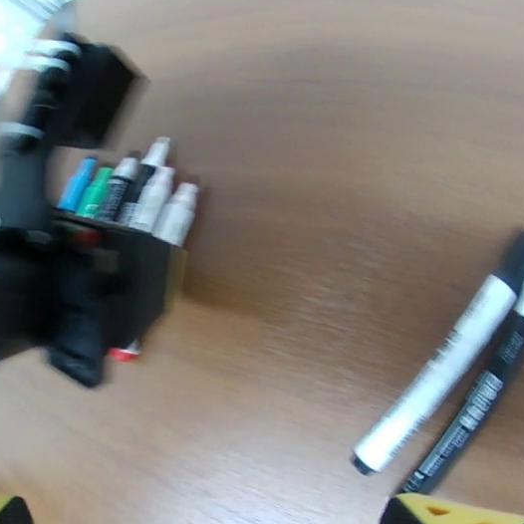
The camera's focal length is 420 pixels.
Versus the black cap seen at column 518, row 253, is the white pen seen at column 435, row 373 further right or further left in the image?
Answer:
left
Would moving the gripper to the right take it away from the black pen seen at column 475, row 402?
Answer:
no
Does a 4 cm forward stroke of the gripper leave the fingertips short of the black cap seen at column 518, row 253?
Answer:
yes
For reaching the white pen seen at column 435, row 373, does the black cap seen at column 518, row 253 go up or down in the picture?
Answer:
down
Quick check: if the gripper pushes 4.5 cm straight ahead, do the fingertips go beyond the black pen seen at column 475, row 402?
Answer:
no
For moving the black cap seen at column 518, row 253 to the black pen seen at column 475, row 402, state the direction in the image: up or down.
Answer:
down
